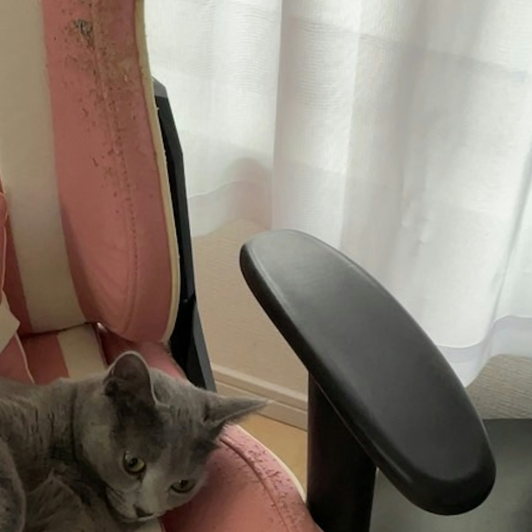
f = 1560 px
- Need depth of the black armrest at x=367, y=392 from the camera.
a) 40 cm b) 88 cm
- b)
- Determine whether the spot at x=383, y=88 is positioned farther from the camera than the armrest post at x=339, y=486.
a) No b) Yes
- b)
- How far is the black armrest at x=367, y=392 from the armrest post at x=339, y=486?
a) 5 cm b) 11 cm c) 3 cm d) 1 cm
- b)
